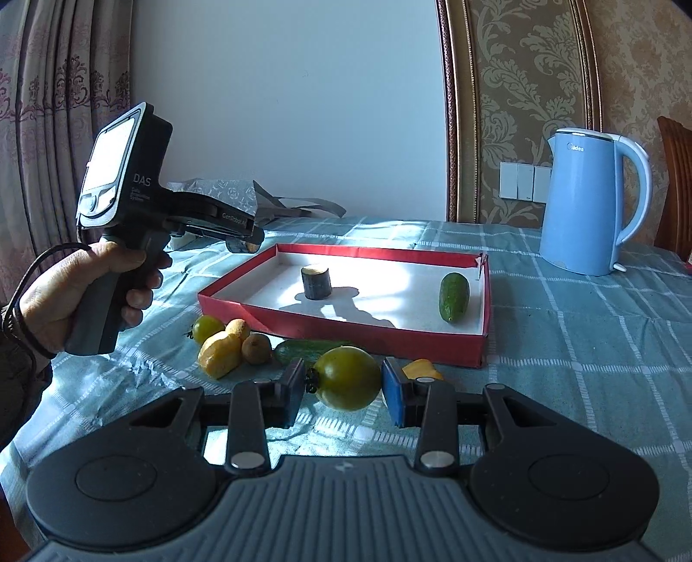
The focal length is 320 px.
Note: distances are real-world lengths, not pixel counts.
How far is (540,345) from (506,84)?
640 millimetres

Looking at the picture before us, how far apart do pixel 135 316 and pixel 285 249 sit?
30.9cm

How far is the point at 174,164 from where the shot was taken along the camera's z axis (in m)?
1.071

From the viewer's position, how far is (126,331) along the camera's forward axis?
0.344 metres

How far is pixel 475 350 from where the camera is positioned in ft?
0.813

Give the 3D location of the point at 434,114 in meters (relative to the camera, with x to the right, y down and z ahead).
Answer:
(0.234, -0.439, 0.716)

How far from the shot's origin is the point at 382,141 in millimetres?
798

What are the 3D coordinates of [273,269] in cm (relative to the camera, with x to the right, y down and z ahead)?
(-10.4, -2.7, 48.3)

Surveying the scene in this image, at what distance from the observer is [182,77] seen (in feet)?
2.973

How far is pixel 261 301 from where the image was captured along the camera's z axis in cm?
39.4

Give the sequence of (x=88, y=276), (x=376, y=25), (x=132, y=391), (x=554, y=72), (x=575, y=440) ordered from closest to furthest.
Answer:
(x=575, y=440) → (x=88, y=276) → (x=132, y=391) → (x=554, y=72) → (x=376, y=25)

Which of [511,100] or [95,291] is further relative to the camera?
[511,100]

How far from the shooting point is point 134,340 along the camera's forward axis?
1.050ft

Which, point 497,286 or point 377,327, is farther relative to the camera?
point 497,286

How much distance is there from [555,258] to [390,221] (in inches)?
14.66

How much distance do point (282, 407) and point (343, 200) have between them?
864mm

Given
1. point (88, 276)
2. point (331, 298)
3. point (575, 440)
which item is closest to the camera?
point (575, 440)

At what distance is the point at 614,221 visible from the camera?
36.7 cm

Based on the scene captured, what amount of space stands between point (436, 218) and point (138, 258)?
75.3cm

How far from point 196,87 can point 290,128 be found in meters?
0.440

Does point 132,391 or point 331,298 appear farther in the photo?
point 331,298

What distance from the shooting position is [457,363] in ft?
0.851

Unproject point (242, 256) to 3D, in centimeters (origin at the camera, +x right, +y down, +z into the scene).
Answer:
(-18.3, -5.7, 57.0)
